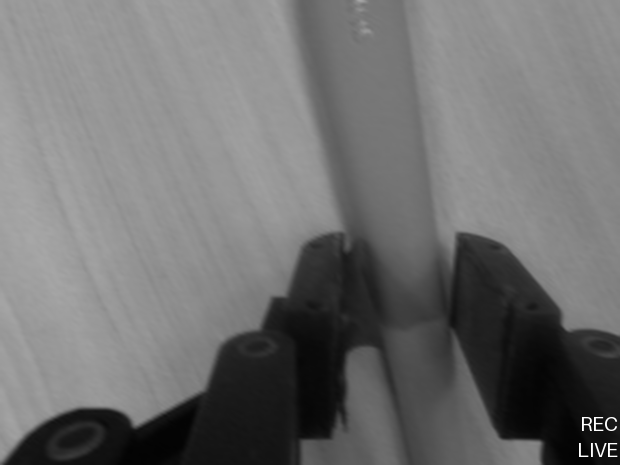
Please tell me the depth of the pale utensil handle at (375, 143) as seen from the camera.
Roughly 4.4 in.

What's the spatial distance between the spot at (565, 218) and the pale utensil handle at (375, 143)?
Roughly 2.1 in.

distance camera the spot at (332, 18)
Roughly 4.3 in.

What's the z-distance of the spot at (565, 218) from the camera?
Roughly 4.5 in.

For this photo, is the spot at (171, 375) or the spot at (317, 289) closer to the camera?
The spot at (317, 289).

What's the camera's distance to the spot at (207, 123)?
Roughly 4.9 in.

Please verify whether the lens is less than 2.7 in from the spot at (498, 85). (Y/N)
N.

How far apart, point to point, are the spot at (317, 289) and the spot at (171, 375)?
Roughly 2.4 in.

